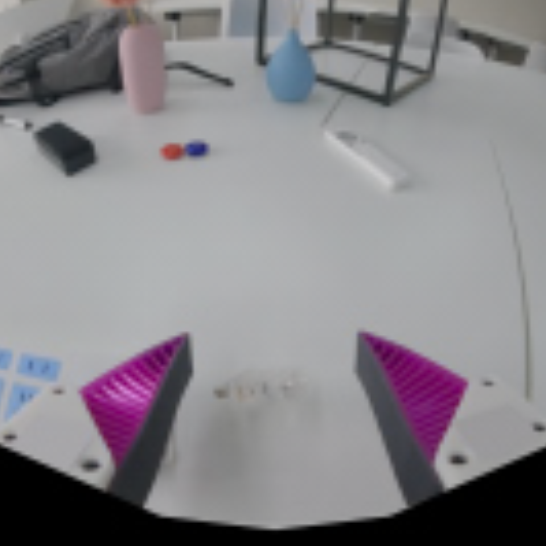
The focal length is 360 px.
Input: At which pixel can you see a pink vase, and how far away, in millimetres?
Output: 141,59, 478 mm
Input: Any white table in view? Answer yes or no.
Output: yes
